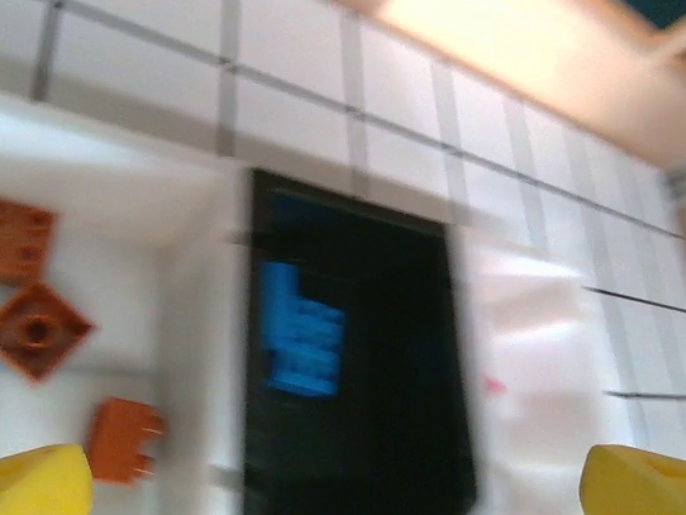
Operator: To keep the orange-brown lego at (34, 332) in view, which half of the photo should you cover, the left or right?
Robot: Right.
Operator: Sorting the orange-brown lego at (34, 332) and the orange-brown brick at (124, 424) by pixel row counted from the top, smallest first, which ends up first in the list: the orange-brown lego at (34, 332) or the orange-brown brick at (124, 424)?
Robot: The orange-brown lego.
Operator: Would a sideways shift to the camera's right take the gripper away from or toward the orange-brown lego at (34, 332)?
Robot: Away from.
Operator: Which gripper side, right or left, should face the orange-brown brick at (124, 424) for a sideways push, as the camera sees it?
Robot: Left.
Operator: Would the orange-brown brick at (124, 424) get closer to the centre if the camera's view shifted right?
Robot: No.
